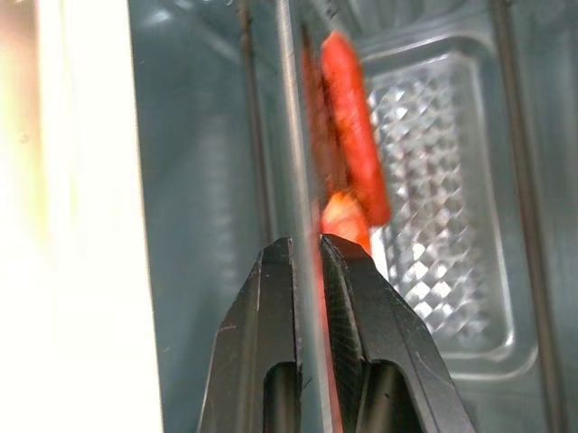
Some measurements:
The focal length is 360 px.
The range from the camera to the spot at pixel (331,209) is 5 in.
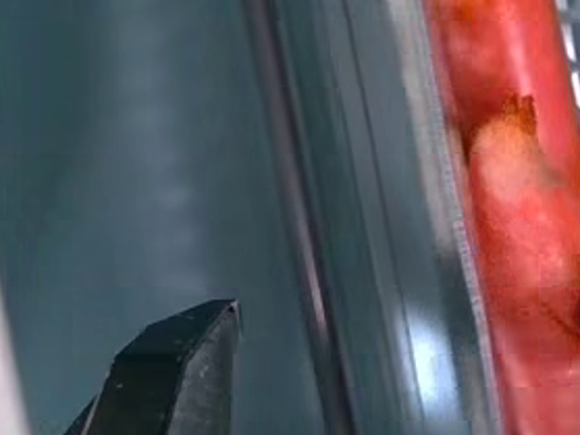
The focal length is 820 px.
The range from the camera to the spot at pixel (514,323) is 4 in.
